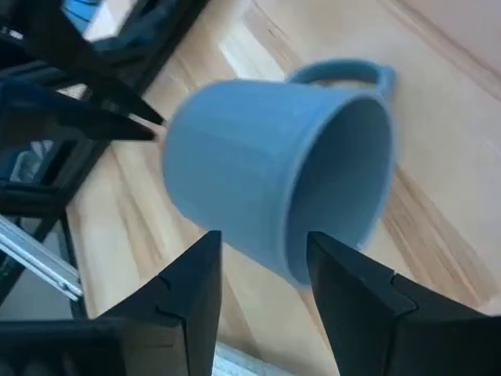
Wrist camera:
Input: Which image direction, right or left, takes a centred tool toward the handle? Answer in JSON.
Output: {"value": "right"}
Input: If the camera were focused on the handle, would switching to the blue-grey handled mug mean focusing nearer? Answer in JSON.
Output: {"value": "yes"}
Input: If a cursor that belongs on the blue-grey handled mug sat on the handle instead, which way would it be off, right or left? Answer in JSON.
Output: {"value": "right"}
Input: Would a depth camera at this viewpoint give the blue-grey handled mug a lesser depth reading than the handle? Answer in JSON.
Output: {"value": "yes"}
